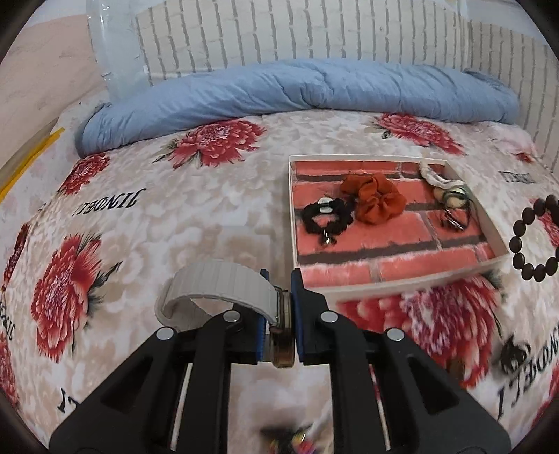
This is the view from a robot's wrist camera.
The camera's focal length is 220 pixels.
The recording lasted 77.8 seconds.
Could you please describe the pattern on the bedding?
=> The bedding is light with large red flowers and small dark sprigs.
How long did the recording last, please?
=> 77.8 seconds
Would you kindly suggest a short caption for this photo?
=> Gripper over a bed with a box of hair ties
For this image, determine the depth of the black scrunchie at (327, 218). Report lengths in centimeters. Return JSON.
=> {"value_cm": 29.2}
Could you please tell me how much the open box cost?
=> The photo can't show its price.
